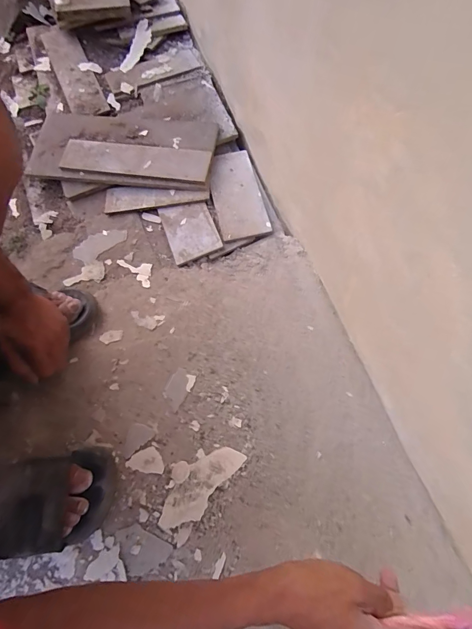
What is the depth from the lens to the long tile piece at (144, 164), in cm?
68.2
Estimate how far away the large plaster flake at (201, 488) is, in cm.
48.8
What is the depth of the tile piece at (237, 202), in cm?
67.0
